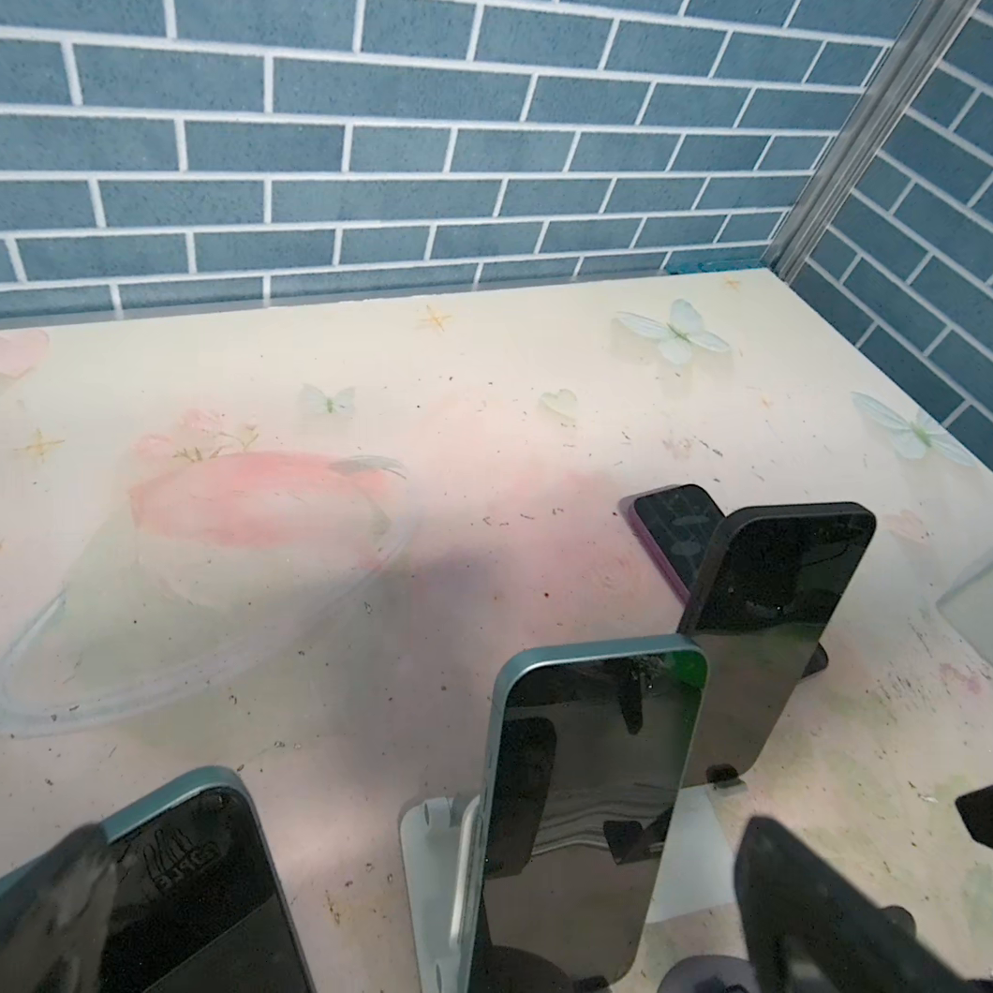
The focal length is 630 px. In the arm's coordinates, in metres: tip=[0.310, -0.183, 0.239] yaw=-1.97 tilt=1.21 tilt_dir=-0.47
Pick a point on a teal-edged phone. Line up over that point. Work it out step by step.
Teal-edged phone: pixel (202, 920)
Going straight down, the gripper lands: below the image
Error right in the image ≈ -0.036 m
Error up in the image ≈ 0.005 m
Image right, in the arm's axes = (cos(yaw), sin(yaw)) = (cos(-1.97), sin(-1.97)) = (-0.389, -0.921)
Image up, in the arm's axes = (-sin(yaw), cos(yaw)) = (0.921, -0.389)
Move = error right · image right + error up · image up = -0.036 · (-0.389, -0.921) + 0.005 · (0.921, -0.389) = (0.019, 0.031) m
Target = tip + move = (0.310, -0.183) + (0.019, 0.031) = (0.329, -0.152) m
Length of the move = √(0.019² + 0.031²) = 0.036 m
Already lined up (within 0.02 m)? 0.036 ≥ 0.02, so no
